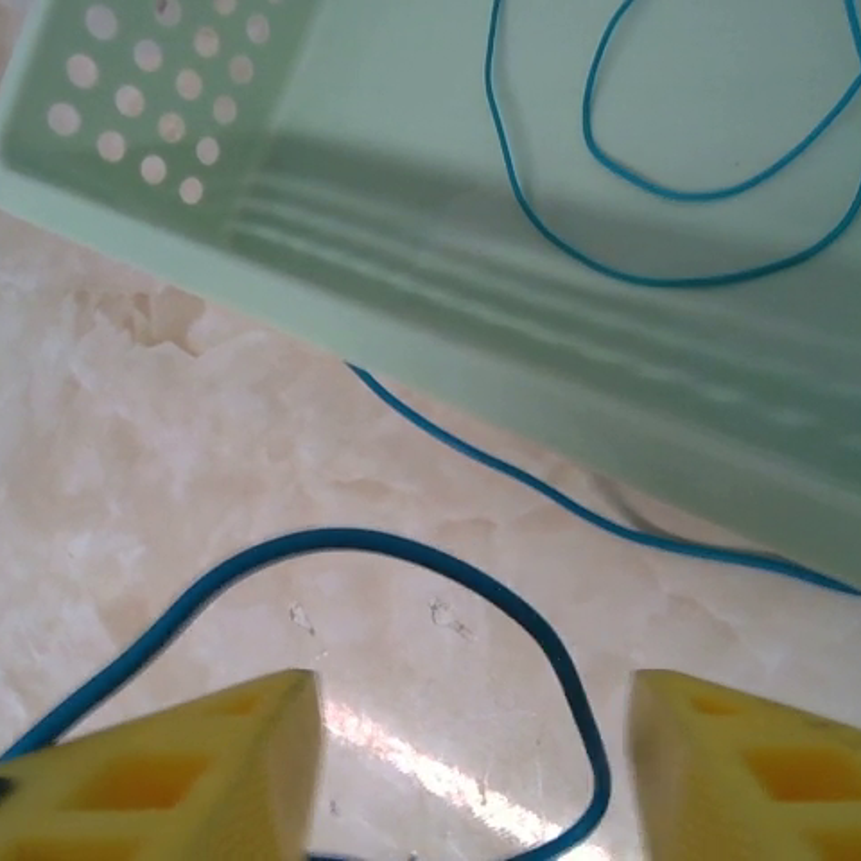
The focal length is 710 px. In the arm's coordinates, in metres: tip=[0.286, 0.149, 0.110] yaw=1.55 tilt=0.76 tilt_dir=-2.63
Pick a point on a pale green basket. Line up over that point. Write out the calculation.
Pale green basket: pixel (289, 156)
Going straight down, the gripper lands at: (640, 637)
Offset right in the image ≈ -0.113 m
Offset up in the image ≈ 0.163 m
Image right, in the arm's axes = (cos(yaw), sin(yaw)) = (cos(1.55), sin(1.55)) = (0.021, 1.000)
Image up, in the arm's axes = (-sin(yaw), cos(yaw)) = (-1.000, 0.021)
Move = offset right × image right + offset up × image up = -0.113 × (0.021, 1.000) + 0.163 × (-1.000, 0.021) = (-0.165, -0.110) m
Target = tip + move = (0.286, 0.149) + (-0.165, -0.110) = (0.121, 0.039) m
Distance to move = √((-0.165)² + (-0.110)²) = 0.198 m
Lined up before the move (within 0.02 m)? 0.198 ≥ 0.02, so no
